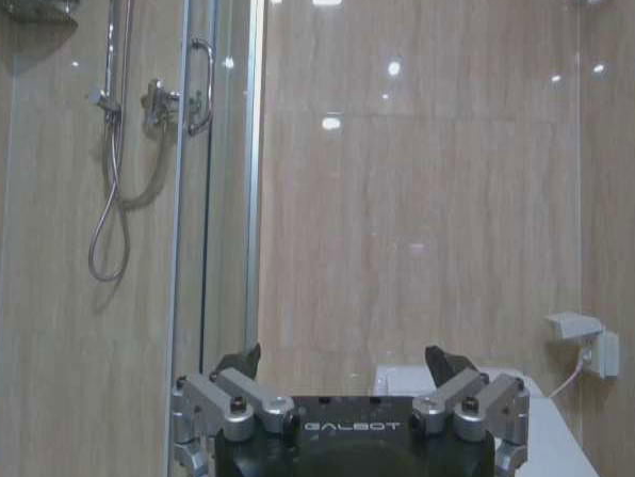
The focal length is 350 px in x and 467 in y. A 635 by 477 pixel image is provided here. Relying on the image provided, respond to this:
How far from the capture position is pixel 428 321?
1.04 meters

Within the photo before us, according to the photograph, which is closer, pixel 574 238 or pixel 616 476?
pixel 616 476

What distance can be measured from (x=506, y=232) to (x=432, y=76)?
17.12 inches

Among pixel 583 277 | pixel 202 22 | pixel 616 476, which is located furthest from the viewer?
pixel 583 277

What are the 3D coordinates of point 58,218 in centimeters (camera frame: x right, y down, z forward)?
(-81.2, -4.7, 111.5)

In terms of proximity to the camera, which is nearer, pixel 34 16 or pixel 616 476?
pixel 616 476

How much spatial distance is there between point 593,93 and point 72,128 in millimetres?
1604

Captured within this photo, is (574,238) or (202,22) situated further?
(574,238)

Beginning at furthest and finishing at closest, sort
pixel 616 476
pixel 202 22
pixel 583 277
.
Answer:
1. pixel 583 277
2. pixel 616 476
3. pixel 202 22

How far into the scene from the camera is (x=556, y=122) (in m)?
1.07

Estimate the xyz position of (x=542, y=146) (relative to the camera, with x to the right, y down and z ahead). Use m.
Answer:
(0.706, -0.215, 1.058)

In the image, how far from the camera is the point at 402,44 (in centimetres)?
113.0

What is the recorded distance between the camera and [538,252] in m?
1.03

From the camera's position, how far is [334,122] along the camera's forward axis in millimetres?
1117

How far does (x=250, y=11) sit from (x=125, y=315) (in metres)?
0.79

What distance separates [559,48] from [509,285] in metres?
0.61

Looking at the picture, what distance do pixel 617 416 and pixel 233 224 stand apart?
1.08m

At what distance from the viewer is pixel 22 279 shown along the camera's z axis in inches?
43.46

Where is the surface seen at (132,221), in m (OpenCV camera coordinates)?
(-0.576, -0.039, 1.104)

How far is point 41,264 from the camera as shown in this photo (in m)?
1.11

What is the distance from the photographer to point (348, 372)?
1.04 metres

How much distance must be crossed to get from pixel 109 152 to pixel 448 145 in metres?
1.07

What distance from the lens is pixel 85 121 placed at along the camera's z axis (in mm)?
1141
